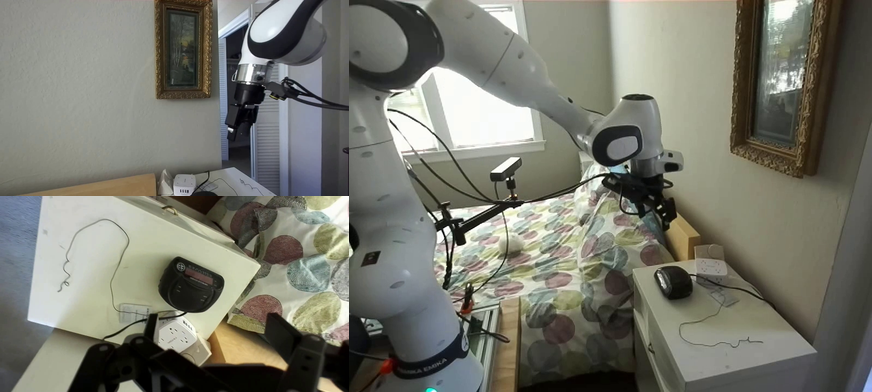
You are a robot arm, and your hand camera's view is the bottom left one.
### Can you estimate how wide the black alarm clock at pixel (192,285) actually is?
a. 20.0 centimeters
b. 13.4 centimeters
b.

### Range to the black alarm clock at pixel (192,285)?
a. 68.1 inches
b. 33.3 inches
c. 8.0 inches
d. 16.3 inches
d.

